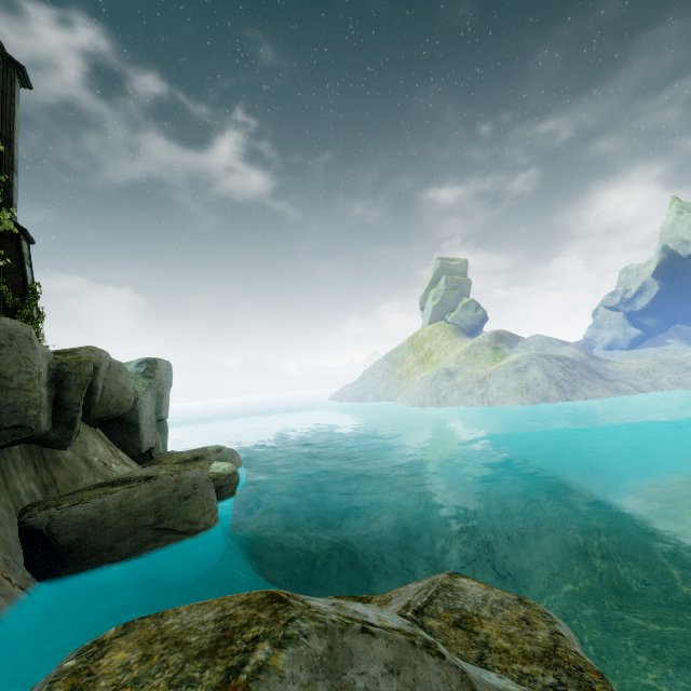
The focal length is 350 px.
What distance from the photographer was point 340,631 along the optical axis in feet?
6.30

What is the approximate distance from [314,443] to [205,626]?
157 ft

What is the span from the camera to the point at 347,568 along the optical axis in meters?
18.8

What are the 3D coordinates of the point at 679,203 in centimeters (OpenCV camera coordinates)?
(4691, -1993, 4850)

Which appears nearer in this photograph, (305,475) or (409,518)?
(409,518)

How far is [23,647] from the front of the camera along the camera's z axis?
18.5 feet

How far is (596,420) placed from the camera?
26547 millimetres

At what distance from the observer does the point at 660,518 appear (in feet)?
61.5

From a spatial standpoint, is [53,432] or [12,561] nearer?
[12,561]

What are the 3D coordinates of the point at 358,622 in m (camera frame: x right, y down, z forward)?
(0.08, 1.64, 2.05)

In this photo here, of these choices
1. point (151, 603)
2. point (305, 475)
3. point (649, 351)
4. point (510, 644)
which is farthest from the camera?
point (649, 351)

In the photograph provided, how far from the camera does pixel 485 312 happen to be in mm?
59531

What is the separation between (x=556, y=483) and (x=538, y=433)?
441cm

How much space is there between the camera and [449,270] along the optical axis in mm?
66625

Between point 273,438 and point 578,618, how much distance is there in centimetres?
4562

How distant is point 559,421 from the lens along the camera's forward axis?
27.1 meters

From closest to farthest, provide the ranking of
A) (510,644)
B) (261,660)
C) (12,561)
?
(261,660) < (510,644) < (12,561)

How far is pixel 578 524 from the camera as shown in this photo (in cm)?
1853

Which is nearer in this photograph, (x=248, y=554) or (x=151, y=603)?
(x=151, y=603)

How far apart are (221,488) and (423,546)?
1615 cm

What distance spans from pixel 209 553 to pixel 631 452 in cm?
2598

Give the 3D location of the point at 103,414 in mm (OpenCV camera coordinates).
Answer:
(-7854, 2222, 11195)

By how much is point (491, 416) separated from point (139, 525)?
28.3m
